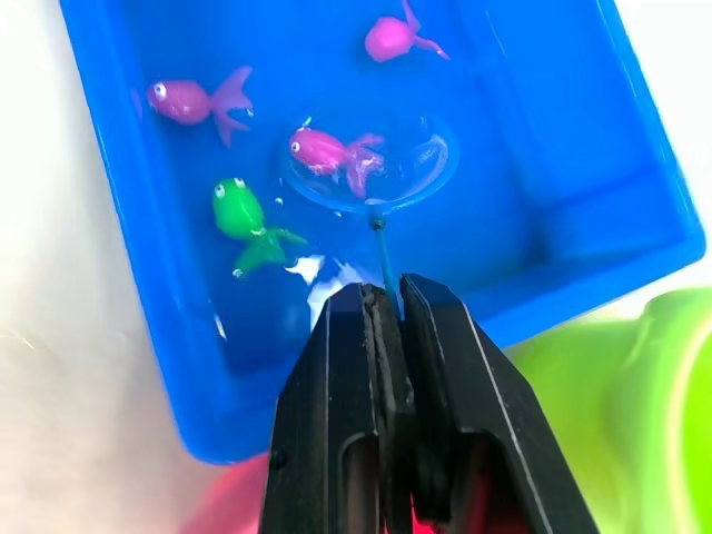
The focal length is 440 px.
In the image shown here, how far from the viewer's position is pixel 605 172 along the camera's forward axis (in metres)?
0.19

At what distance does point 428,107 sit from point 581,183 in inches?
3.15

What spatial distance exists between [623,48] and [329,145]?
12.5 centimetres

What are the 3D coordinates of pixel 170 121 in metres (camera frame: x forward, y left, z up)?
(0.166, 0.072, 0.054)

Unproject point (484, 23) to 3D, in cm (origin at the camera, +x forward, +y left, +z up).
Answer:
(21.5, -6.4, 11.9)

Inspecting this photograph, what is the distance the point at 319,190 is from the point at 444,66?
0.09 m

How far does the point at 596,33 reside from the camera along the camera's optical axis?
17.7 cm

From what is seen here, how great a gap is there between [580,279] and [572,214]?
0.199ft

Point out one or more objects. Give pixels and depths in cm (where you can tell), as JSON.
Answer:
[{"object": "pink toy fish", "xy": [328, 150], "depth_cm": 17.9}, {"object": "round blue-hooped net", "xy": [366, 161]}]

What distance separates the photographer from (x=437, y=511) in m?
0.06

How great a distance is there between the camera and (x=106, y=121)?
0.366 ft

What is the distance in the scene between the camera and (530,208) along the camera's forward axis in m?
0.21

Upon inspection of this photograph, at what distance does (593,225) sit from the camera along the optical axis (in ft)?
0.66

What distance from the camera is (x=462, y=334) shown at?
6.8cm

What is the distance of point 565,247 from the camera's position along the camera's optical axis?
21.0 centimetres
